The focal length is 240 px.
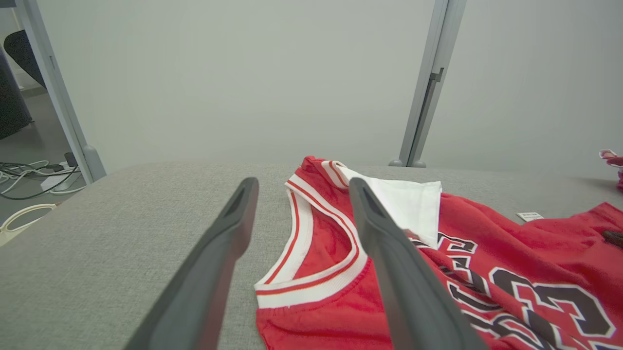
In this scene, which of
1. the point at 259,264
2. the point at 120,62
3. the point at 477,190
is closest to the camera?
the point at 259,264

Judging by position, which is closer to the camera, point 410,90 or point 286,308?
point 286,308

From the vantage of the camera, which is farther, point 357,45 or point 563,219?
point 357,45

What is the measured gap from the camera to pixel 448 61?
57.2cm

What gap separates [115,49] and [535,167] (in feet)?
3.984

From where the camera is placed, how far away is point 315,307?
0.170m

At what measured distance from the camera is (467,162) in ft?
2.301

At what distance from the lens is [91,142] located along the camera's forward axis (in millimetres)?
704

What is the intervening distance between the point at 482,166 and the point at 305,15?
2.134 feet

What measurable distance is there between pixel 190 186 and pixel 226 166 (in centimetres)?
7.9

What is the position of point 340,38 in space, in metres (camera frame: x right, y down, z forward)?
(0.066, -0.308, 0.554)

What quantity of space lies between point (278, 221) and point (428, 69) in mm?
549

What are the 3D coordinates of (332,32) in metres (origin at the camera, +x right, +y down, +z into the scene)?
(0.046, -0.319, 0.549)

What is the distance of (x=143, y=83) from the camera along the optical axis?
61.3 centimetres

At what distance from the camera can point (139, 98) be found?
2.079 ft

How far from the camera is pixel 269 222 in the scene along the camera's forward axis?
26.4 cm

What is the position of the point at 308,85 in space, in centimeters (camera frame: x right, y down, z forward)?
(-1.0, -21.4, 60.7)

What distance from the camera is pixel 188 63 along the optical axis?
58.9 cm

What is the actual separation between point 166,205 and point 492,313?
13.35 inches

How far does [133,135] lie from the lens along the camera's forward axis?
27.03 inches

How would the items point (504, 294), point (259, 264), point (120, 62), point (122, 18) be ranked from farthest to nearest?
point (120, 62), point (122, 18), point (259, 264), point (504, 294)

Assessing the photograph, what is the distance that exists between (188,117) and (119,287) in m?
0.556
